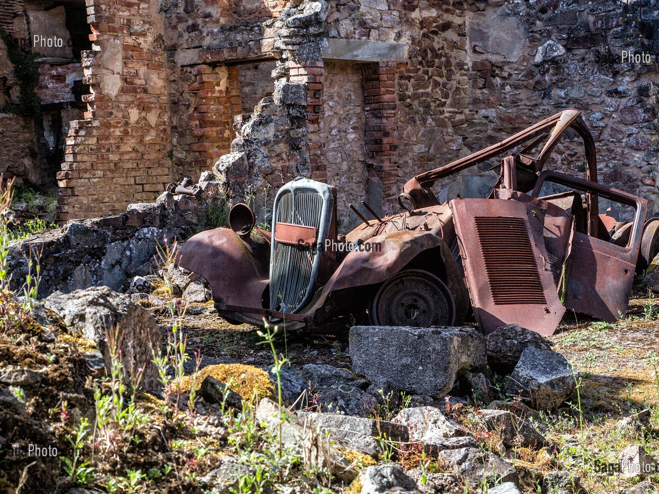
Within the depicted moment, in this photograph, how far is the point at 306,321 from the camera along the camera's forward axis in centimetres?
547

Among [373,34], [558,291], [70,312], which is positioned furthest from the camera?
[373,34]

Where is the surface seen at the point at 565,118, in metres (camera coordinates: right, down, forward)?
(2.27, -1.24, 7.12)

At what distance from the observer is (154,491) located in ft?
7.87

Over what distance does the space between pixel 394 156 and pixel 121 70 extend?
401 centimetres

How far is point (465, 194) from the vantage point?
1061 centimetres

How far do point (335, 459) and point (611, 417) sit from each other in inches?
84.3

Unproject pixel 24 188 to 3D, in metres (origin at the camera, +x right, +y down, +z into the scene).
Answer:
(-5.53, -1.07, 13.55)

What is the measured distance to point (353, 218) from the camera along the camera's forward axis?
32.5 feet

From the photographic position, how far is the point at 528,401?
438cm

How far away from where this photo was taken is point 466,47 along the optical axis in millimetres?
10663

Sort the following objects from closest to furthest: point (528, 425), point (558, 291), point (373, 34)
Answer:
point (528, 425), point (558, 291), point (373, 34)

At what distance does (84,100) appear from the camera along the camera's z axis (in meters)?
10.3

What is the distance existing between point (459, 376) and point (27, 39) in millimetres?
11975

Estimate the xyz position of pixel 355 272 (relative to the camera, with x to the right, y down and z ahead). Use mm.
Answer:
(193, 187, 5455)

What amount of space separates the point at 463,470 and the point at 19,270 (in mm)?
5453

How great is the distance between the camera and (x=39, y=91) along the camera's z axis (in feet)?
44.8

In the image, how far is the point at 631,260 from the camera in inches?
254

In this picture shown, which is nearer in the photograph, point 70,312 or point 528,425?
point 70,312

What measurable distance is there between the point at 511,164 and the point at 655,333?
1926mm

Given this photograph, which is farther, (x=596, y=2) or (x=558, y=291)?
(x=596, y=2)

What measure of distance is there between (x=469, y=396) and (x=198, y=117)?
7210 millimetres

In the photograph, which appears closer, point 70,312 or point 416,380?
point 70,312
